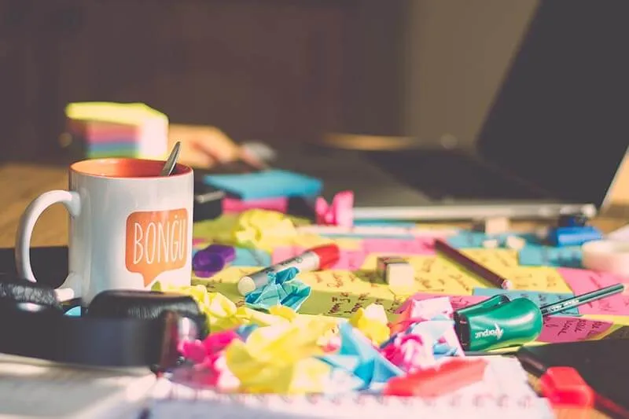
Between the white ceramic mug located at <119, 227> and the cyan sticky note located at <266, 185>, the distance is 419 mm.
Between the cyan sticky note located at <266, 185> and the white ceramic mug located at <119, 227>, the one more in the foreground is the white ceramic mug.
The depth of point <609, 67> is 1223 mm.
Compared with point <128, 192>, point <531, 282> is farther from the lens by 150 mm.
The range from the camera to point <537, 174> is 1306 mm.
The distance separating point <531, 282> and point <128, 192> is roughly 320 mm.
